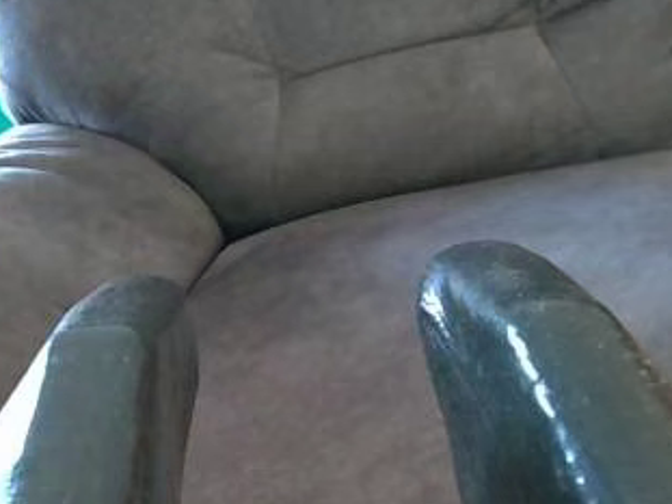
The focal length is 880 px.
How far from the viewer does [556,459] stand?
0.07 meters

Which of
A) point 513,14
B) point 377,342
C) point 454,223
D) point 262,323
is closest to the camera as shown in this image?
point 377,342

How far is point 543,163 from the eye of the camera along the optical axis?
2.420ft

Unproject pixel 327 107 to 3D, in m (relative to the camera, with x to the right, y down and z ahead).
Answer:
(-0.010, -0.123, 0.749)

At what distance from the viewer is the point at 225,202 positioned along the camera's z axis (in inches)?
30.53

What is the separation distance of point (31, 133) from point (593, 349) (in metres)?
0.79

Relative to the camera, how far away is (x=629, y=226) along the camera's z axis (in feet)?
1.75

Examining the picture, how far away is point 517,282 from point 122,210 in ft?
2.04

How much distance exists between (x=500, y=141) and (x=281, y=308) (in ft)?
0.93

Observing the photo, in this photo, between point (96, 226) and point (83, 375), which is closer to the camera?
point (83, 375)

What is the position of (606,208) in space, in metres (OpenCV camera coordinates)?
(0.171, -0.027, 0.575)

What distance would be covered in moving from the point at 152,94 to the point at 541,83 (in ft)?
1.08

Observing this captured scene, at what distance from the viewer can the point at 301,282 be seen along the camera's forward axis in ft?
1.88

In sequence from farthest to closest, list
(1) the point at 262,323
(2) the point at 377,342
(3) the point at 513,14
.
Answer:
(3) the point at 513,14
(1) the point at 262,323
(2) the point at 377,342

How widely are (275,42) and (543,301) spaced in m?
0.71

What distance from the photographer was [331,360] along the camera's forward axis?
464mm

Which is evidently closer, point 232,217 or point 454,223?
point 454,223

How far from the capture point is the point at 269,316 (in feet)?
1.75

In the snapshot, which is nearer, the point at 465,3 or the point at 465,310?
the point at 465,310

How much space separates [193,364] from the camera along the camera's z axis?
8.3cm

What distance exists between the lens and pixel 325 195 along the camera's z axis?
76.2 centimetres

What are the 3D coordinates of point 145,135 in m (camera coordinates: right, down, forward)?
(-0.172, -0.105, 0.773)

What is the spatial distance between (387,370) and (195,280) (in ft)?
0.97
